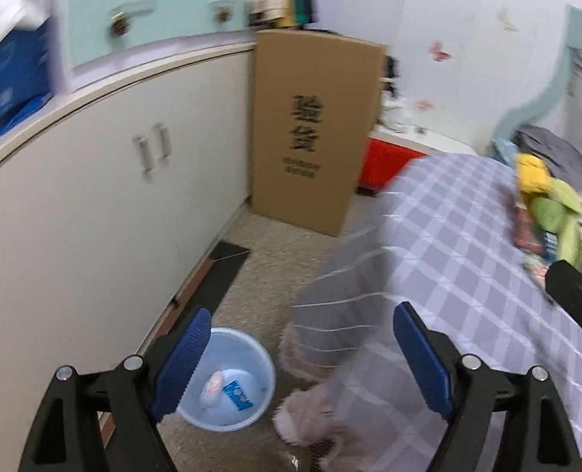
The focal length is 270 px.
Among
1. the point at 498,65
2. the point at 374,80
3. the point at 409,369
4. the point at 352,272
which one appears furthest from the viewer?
the point at 498,65

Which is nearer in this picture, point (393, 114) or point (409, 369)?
point (409, 369)

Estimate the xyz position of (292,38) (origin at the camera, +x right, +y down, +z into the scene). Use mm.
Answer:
(0, -644, 704)

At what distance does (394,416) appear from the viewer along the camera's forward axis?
0.445 feet

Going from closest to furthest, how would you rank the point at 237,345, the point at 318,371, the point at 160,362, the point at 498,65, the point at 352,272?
the point at 160,362, the point at 352,272, the point at 318,371, the point at 237,345, the point at 498,65

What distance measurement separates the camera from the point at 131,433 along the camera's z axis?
44 mm

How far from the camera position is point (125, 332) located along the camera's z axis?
2.044ft

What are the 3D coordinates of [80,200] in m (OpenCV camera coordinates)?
(-0.411, -0.069, 0.401)

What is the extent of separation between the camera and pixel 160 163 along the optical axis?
0.611 m

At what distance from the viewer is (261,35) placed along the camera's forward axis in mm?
720

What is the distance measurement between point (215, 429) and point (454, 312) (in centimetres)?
51.3

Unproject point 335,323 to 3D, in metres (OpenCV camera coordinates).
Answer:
(0.057, 0.112, 0.326)

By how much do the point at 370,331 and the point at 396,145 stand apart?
49.16 inches

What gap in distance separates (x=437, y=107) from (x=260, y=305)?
4.701ft

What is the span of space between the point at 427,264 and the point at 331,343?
0.216m

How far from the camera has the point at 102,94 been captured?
360 millimetres

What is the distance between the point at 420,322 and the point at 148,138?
2.109 ft

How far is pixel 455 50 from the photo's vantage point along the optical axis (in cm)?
99.5

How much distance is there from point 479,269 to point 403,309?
0.492 feet

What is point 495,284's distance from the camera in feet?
0.599

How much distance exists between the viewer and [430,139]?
4.084ft

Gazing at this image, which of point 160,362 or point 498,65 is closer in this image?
point 160,362

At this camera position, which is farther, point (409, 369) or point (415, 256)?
point (415, 256)
